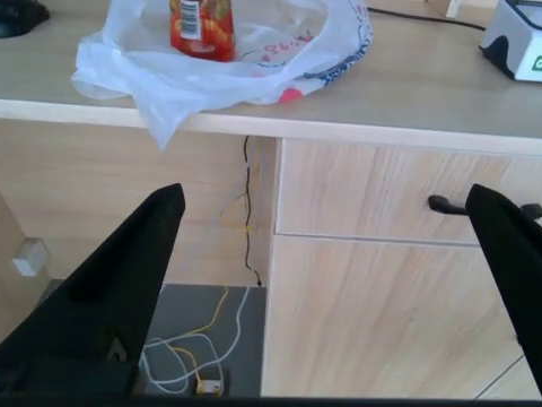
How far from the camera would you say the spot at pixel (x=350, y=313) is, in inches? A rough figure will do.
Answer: 22in, roughly.
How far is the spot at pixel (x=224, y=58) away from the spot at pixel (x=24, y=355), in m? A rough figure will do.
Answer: Somewhere around 0.38m.
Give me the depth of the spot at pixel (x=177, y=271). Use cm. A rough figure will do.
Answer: Its depth is about 129cm.
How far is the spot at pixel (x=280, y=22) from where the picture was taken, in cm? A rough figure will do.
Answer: Close to 49cm.
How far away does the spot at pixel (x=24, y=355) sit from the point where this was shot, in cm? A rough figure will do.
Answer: Roughly 7cm.
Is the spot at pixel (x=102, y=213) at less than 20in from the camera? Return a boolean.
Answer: False
